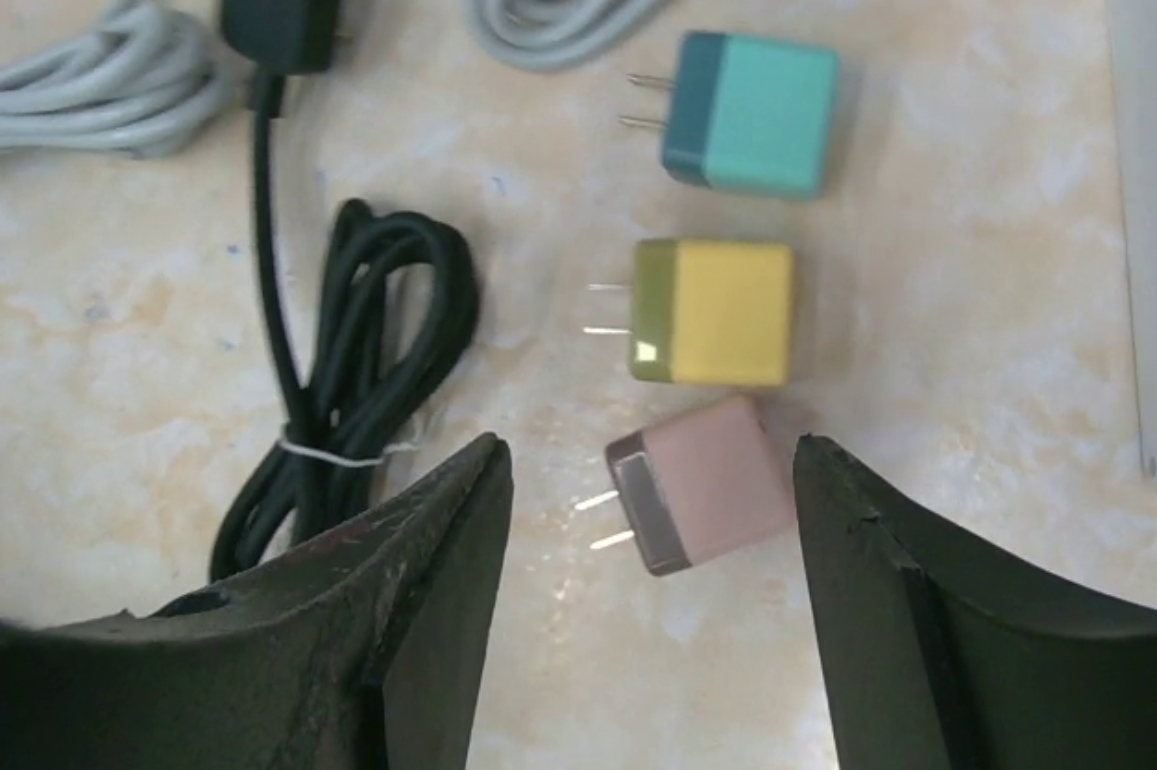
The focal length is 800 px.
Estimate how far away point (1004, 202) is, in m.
0.236
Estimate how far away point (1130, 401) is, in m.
0.227
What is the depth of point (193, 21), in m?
0.256
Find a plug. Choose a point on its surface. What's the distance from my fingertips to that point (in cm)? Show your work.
Where the fingertips would meet: at (657, 450), depth ≈ 14.9 cm
Plug: at (751, 111), depth ≈ 22.3 cm
Ahead = object depth - fingertip depth = 22.3 - 14.9 = 7.4 cm
Right of the fingertips ≈ 2.4 cm
Down from the fingertips ≈ -8.4 cm
Total distance = sqrt(ahead^2 + right^2 + down^2) = sqrt(7.4^2 + 2.4^2 + (-8.4)^2) = 11.4 cm
